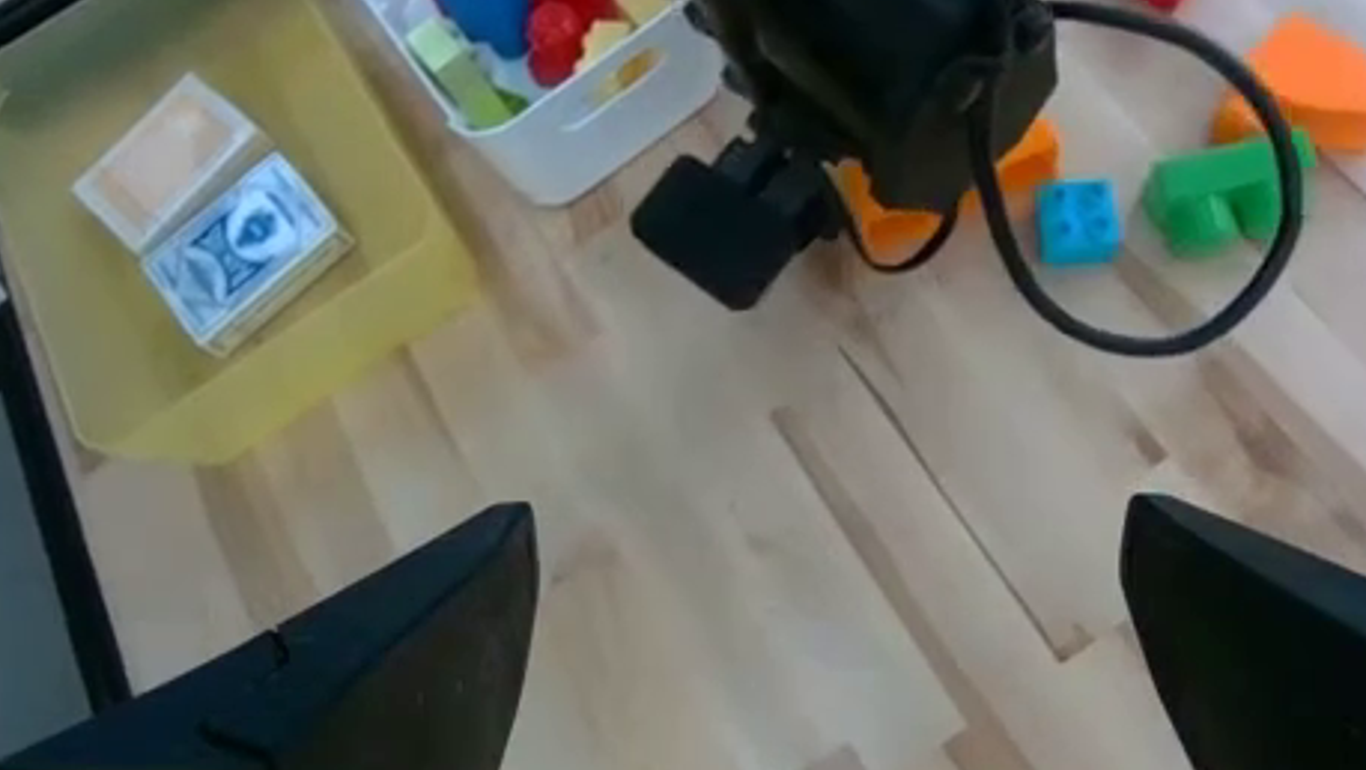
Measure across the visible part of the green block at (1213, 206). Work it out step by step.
Real size ≈ 4.2 cm
Edges: (1201, 153), (1224, 249)
Size in the image = √((1224 − 1201)² + (249 − 153)²) = 99 px
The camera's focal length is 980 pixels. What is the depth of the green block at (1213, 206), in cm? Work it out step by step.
Distance = focal length × real size ÷ size in the image = 980 × 4.2 ÷ 99 = 41.6 cm
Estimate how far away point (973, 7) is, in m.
0.24
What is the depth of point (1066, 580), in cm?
39.4
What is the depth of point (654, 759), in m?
0.40
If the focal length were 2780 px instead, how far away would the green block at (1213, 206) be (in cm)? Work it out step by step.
Distance = focal length × real size ÷ size in the image = 2780 × 4.2 ÷ 99 = 117.9 cm
